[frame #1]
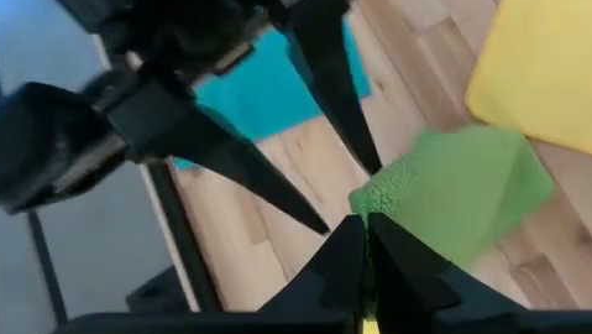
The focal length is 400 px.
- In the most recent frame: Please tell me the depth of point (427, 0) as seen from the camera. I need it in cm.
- I'd say 43.4 cm.
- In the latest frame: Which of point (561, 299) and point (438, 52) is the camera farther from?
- It's point (438, 52).
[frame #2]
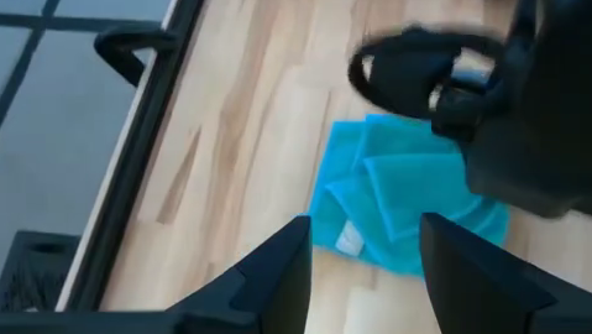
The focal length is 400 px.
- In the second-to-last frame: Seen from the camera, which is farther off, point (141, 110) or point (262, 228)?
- Point (262, 228), it's more distant.
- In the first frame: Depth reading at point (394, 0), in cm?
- Looks like 45.0 cm.
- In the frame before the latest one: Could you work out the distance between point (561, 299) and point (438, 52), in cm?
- The distance is about 27.5 cm.
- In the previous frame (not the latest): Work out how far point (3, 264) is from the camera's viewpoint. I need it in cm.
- Roughly 198.0 cm.
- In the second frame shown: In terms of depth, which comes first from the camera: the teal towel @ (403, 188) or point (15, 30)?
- the teal towel @ (403, 188)
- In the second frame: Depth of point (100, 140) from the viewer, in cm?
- The depth is 150.9 cm.
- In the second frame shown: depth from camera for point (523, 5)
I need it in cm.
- Roughly 17.2 cm from the viewpoint.
